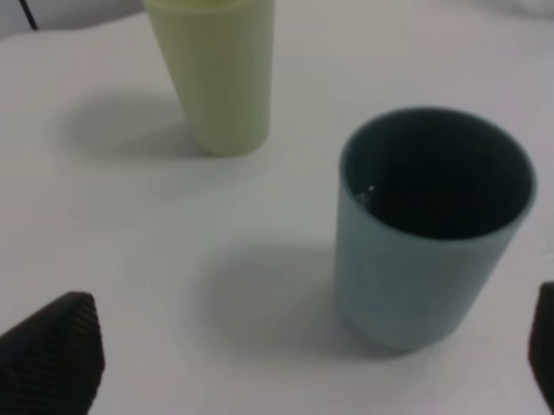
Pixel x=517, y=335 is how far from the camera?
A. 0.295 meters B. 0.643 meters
A
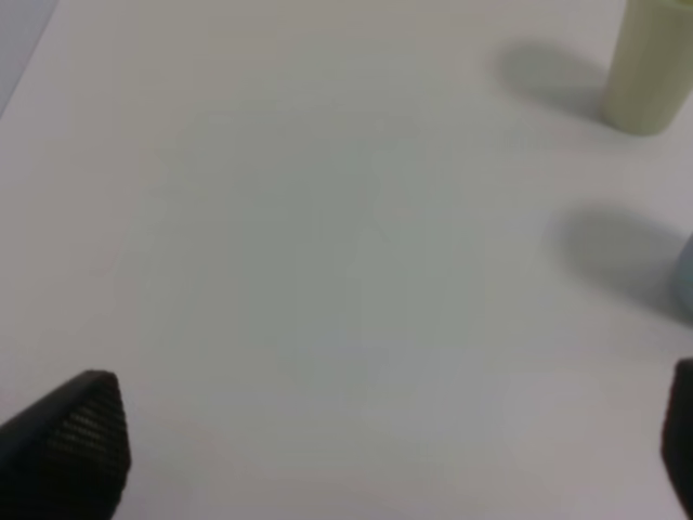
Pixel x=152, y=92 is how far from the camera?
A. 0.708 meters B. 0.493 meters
B
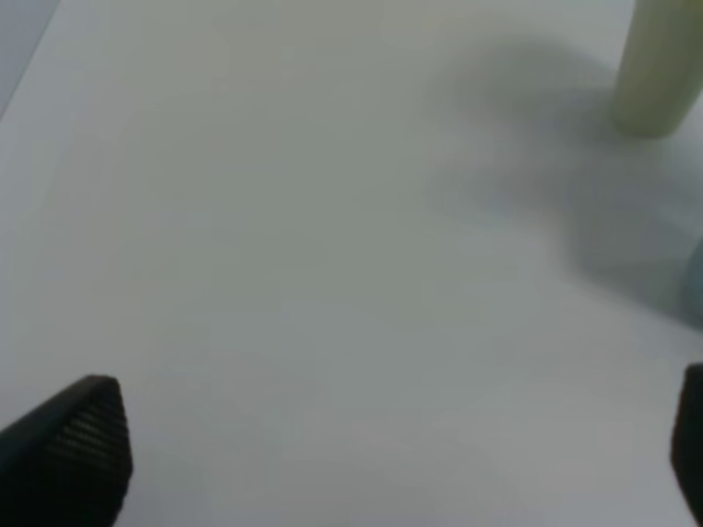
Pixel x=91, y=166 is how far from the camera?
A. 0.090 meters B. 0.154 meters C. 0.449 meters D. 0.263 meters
C
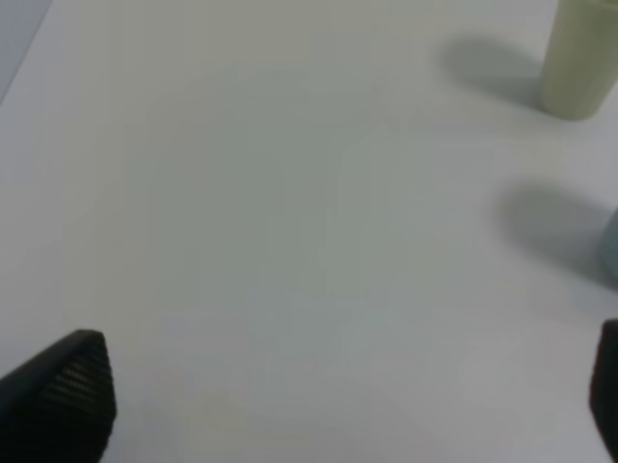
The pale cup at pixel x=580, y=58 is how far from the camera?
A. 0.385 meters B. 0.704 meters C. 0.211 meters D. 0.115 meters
A
